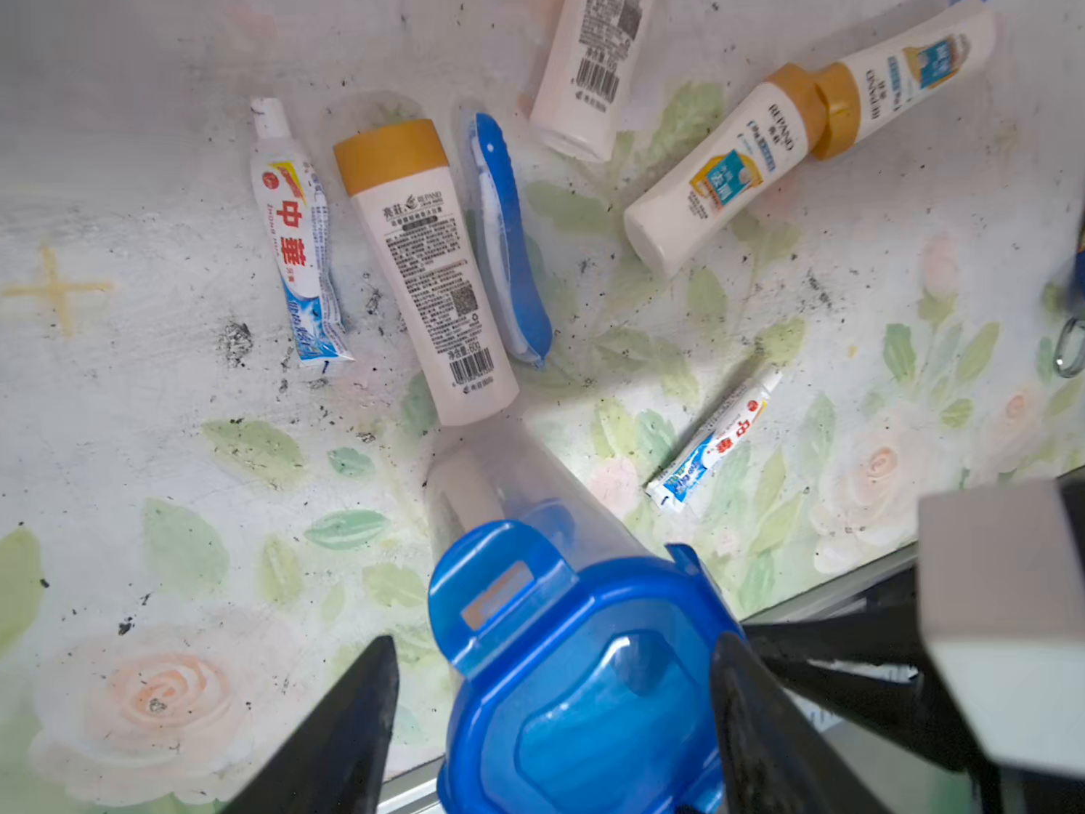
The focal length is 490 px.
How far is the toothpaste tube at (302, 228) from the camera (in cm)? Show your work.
Actual span ~ 2.2 cm
Endpoints: (271, 237), (327, 221)
Span in pixels = sqrt((327 - 271)**2 + (237 - 221)**2) = 58 px
Depth = focal length * actual span / span in pixels = 490 * 2.2 / 58 = 18.6 cm
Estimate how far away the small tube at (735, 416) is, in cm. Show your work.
Actual span ~ 10.6 cm
Endpoints: (655, 504), (781, 368)
Span in pixels = sqrt((781 - 655)**2 + (504 - 368)**2) = 185 px
Depth = focal length * actual span / span in pixels = 490 * 10.6 / 185 = 28.1 cm
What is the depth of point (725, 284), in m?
0.283
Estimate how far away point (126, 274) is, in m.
0.188
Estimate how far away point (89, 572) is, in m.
0.205
